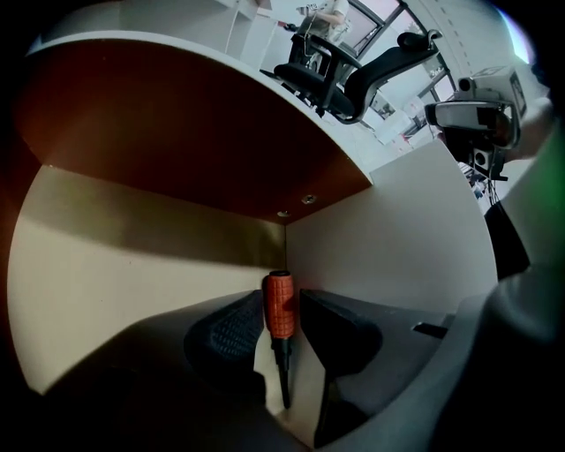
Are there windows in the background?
Yes, there are windows in the background.
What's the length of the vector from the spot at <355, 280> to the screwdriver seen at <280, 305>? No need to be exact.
6cm
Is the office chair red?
No, the office chair is black.
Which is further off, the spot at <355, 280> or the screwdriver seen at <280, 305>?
the screwdriver seen at <280, 305>
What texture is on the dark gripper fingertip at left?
It has a fine, bumpy grid-like texture.
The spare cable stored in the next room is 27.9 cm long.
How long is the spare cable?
27.9 cm
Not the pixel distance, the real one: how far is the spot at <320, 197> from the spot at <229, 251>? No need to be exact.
8cm
